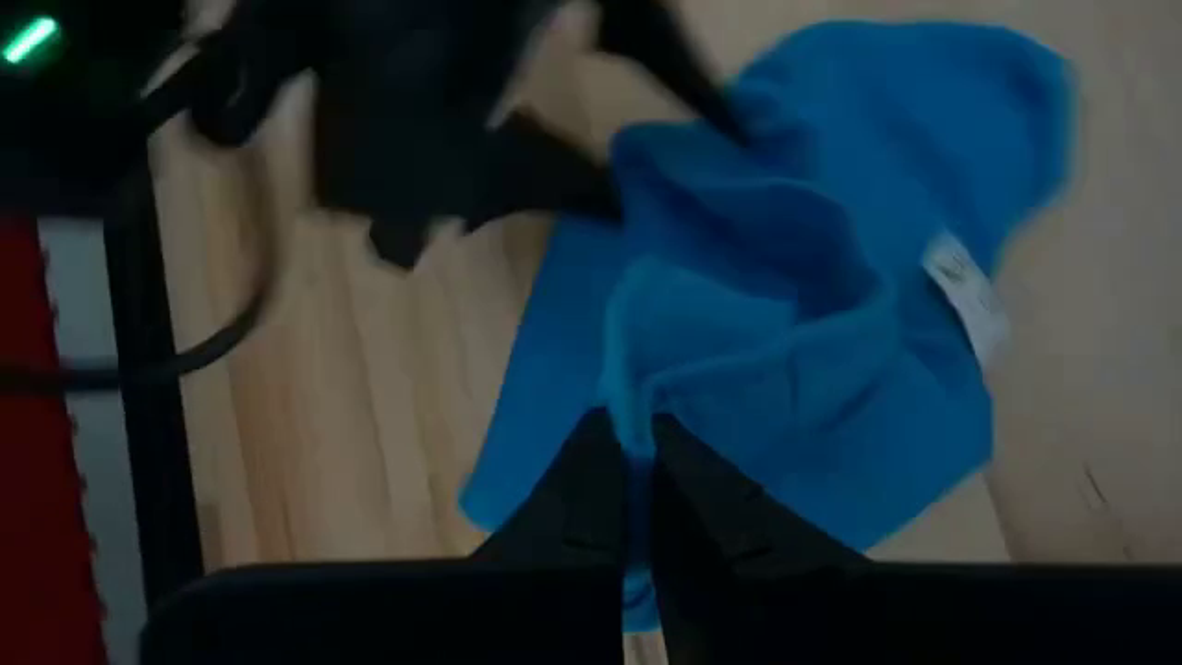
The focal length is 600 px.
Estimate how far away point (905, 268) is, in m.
0.216
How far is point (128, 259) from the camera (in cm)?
35.7
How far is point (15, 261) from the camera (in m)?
0.328
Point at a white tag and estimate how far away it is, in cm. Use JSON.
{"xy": [950, 265], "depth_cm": 21.3}
